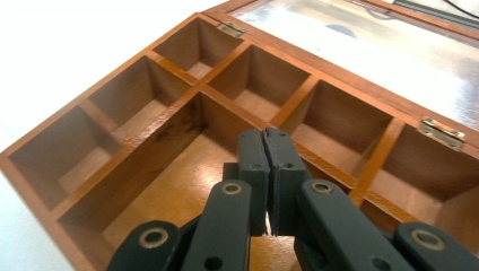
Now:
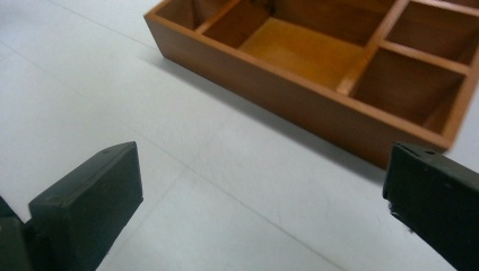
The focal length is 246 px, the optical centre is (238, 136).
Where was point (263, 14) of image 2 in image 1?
[187, 137]
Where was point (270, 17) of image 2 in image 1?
[200, 135]
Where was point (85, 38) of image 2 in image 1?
out of view
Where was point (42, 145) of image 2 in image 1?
out of view
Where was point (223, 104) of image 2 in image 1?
out of view
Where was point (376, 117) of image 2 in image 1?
out of view
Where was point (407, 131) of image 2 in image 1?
out of view
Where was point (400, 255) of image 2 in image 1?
out of view
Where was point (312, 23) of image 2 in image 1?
hidden
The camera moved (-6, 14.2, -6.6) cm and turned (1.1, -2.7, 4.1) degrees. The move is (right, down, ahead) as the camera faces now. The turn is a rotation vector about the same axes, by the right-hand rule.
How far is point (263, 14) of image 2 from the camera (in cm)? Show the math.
In image 1: (187, 137)
Lens distortion: small
With the camera's turn undone = (187, 137) rotated by (-1.1, 2.7, -4.1) degrees = (199, 145)
Shift in y = 145 - 14 = 131 px
Pixels from centre = 145 - 136 = 9 px
Depth = (focal length * move down - pixels from centre * move ahead) / shift = (246 * 14.2 - 9 * (-6.6)) / 131 = (3493.2 - (-59.4)) / 131 = 3552.6 / 131 = 27.1 cm
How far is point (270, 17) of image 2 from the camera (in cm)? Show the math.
In image 1: (200, 135)
Lens distortion: small
With the camera's turn undone = (200, 135) rotated by (-1.1, 2.7, -4.1) degrees = (212, 142)
Shift in y = 142 - 17 = 125 px
Pixels from centre = 142 - 136 = 6 px
Depth = (focal length * move down - pixels from centre * move ahead) / shift = (246 * 14.2 - 6 * (-6.6)) / 125 = (3493.2 - (-39.6)) / 125 = 3532.8 / 125 = 28.3 cm
